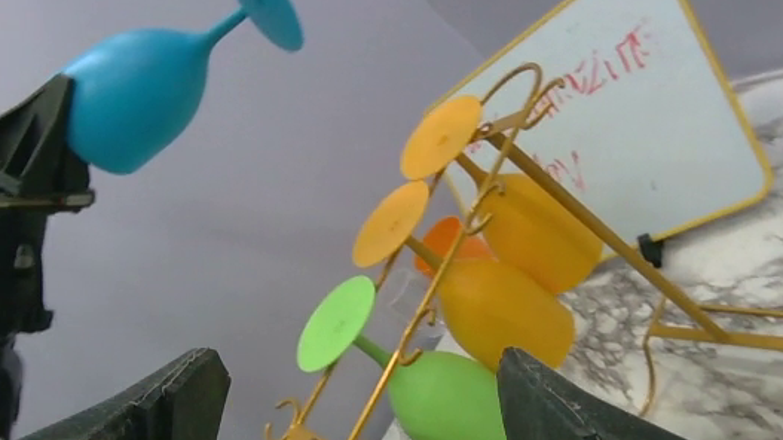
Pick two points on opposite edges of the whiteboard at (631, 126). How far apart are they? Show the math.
Real span ≈ 28.1 cm
Edge pixels: (545, 18), (706, 220)
Span in the image = √((706 − 545)² + (220 − 18)²) = 258 px
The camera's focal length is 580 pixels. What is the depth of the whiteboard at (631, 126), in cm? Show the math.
Depth = focal length × real span / span in the image = 580 × 28.1 / 258 = 63.2 cm
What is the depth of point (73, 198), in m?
0.418
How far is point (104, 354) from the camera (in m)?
0.762
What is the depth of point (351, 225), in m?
0.890
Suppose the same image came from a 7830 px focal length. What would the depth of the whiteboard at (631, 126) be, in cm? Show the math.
Depth = focal length × real span / span in the image = 7830 × 28.1 / 258 = 852.8 cm
